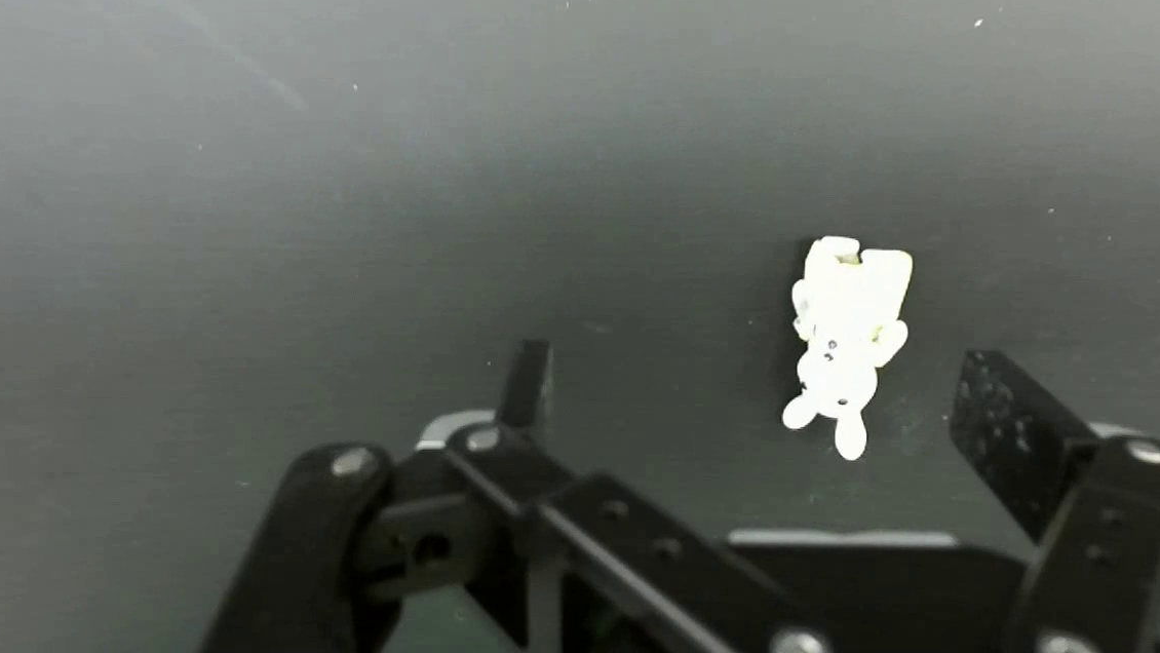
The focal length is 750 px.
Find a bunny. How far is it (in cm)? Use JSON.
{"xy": [847, 295], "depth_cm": 30.7}
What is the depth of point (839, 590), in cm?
8.7
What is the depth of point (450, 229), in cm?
32.0
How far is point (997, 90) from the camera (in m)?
0.293
